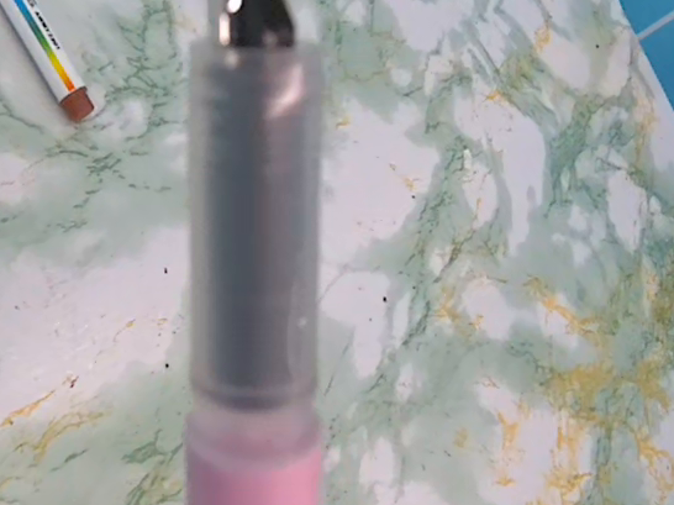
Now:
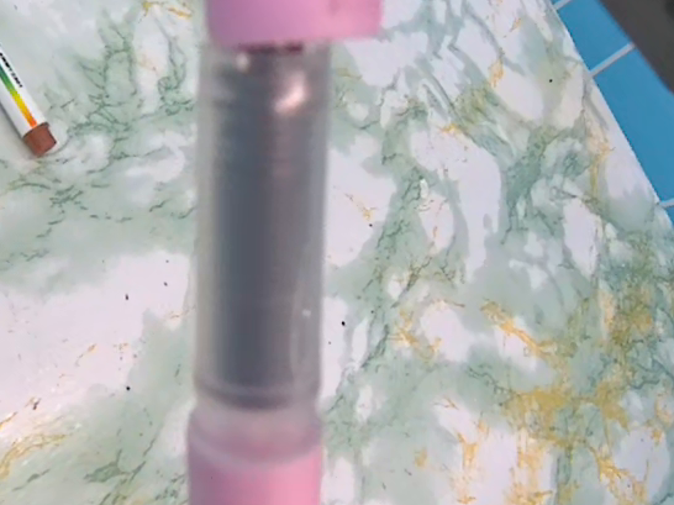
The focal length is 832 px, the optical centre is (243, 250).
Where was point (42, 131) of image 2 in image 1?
[80, 96]
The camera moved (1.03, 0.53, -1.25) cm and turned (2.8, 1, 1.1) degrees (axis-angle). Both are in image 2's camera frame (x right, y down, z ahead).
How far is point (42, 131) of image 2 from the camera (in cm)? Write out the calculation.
In image 1: (80, 96)
Lens distortion: small, but non-square pixels can throw off triangulation
Estimated depth ≈ 29.2 cm
